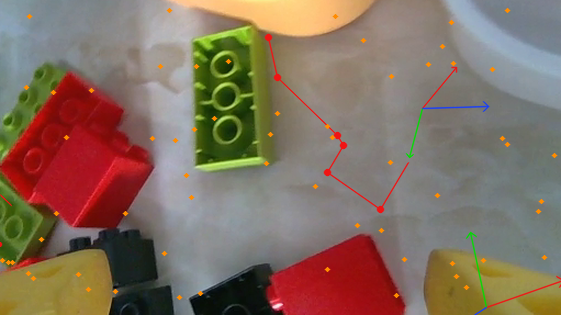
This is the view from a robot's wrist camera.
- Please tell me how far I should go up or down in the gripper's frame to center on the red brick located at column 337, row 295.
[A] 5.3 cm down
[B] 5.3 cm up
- [A]
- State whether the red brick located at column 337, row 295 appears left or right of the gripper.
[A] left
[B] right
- [B]
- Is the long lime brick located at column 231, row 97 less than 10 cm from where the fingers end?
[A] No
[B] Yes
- [A]
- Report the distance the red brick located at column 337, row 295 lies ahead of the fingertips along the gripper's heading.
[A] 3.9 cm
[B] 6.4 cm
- [A]
